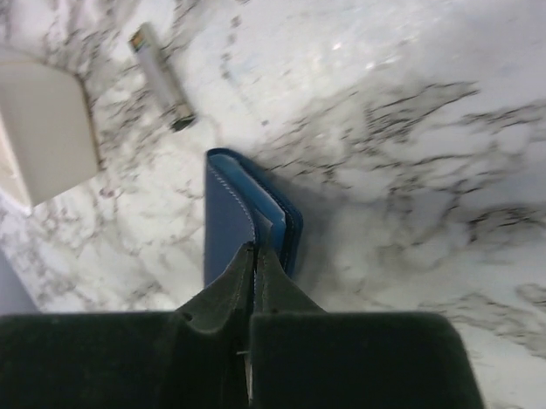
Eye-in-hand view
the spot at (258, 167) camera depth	185 mm
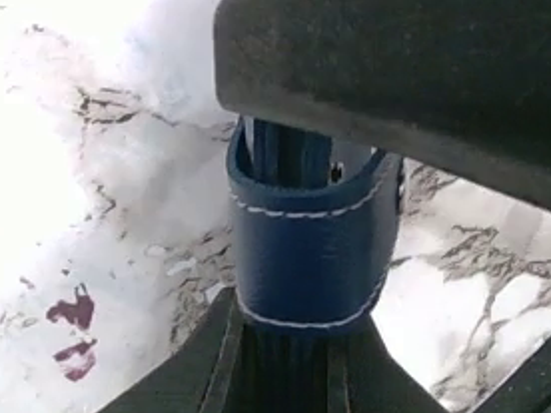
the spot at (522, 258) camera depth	208 mm
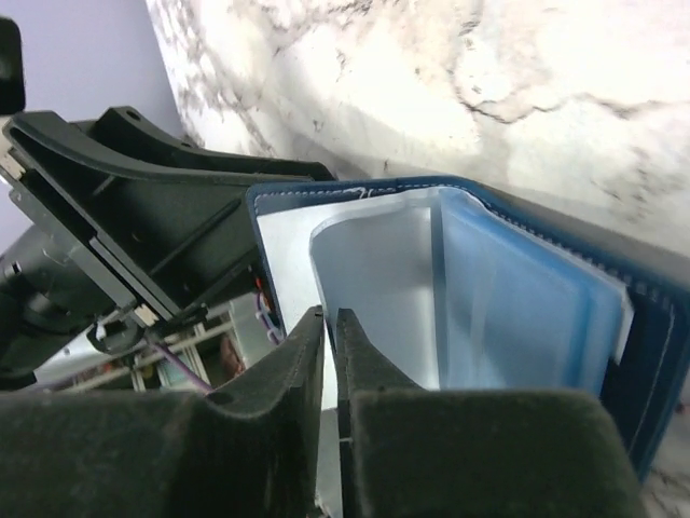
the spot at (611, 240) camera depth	102 mm
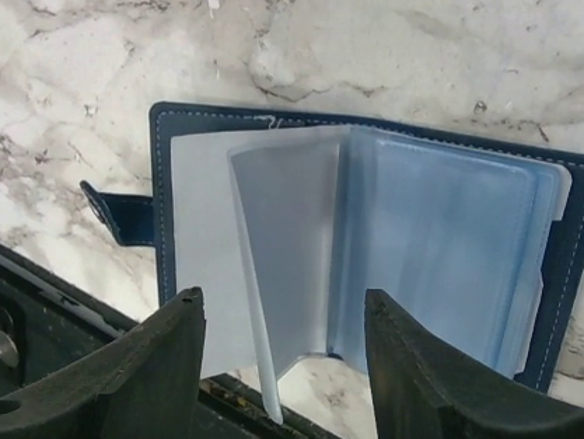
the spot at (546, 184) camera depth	160 mm
